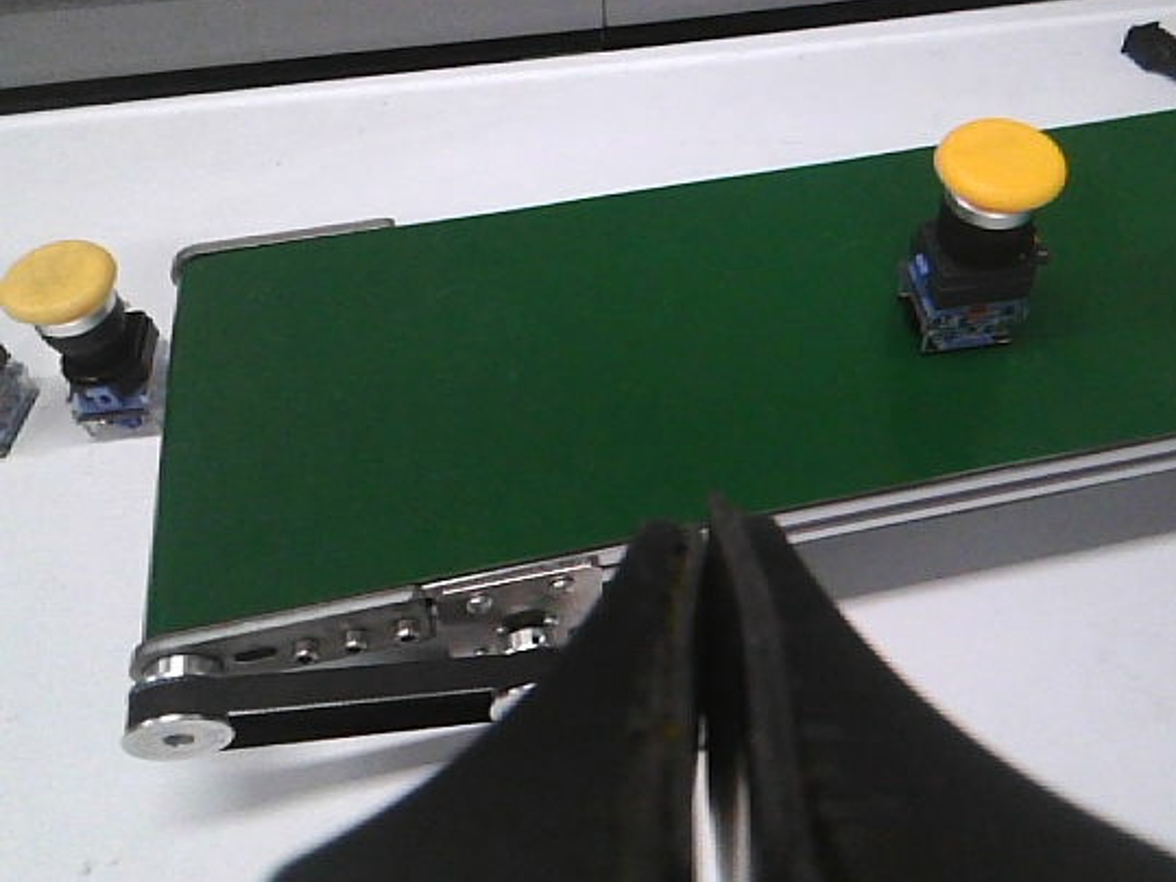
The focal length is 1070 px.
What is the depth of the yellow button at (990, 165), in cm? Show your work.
Physical size ≈ 3.7 cm
Edges: (937, 165), (1065, 165)
Apparent size = 1065 - 937 = 128 px
Depth = focal length * physical size / apparent size = 1070 * 3.7 / 128 = 30.9 cm
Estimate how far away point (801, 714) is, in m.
0.076
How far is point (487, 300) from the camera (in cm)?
37.9
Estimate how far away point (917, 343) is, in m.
0.367
